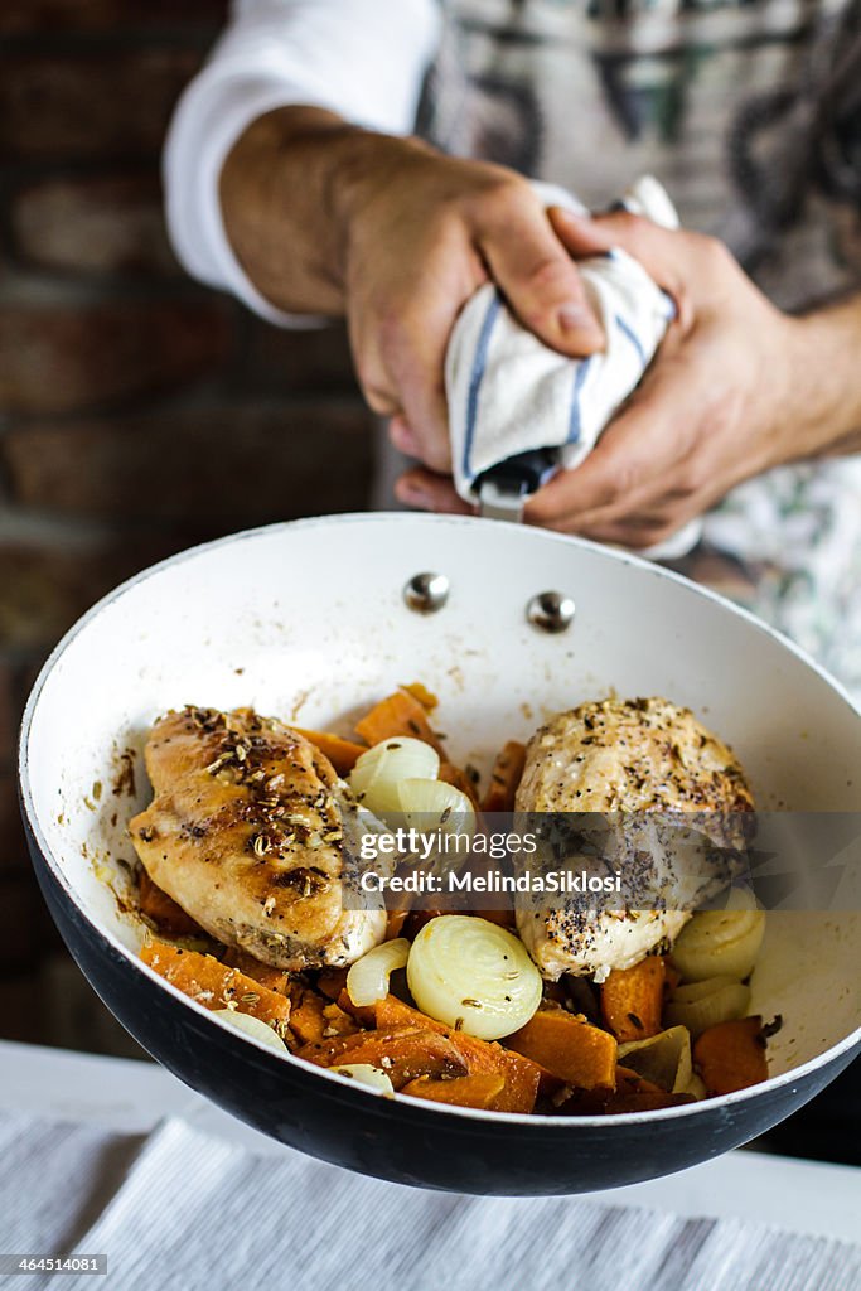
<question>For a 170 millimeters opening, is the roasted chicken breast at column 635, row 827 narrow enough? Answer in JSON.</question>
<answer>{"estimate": true}</answer>
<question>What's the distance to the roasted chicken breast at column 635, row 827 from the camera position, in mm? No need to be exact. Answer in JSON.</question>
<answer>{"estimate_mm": 663}</answer>
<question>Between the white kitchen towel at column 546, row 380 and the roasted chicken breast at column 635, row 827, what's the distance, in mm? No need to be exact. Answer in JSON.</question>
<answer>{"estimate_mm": 186}</answer>
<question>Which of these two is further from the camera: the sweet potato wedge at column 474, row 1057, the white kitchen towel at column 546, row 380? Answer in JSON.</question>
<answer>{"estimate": "white kitchen towel"}</answer>
